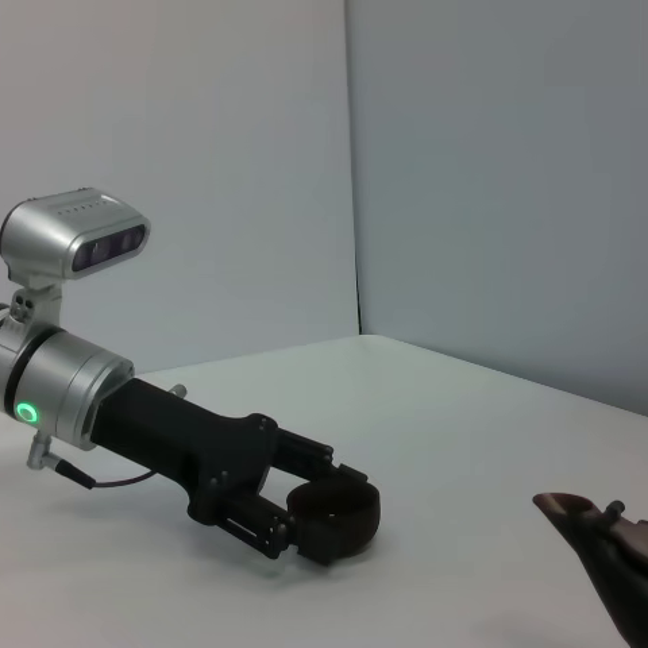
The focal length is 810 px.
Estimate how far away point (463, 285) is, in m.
0.799
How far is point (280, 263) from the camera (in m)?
0.896
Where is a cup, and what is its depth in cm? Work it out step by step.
Location: (338, 515)
Endpoints: (322, 478), (351, 556)
Size in pixels = √((351 - 322)² + (556 - 478)²) = 83 px
Actual size ≈ 4.6 cm
Depth = focal length × actual size / size in pixels = 810 × 4.6 / 83 = 44.9 cm
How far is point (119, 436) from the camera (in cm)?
44.7
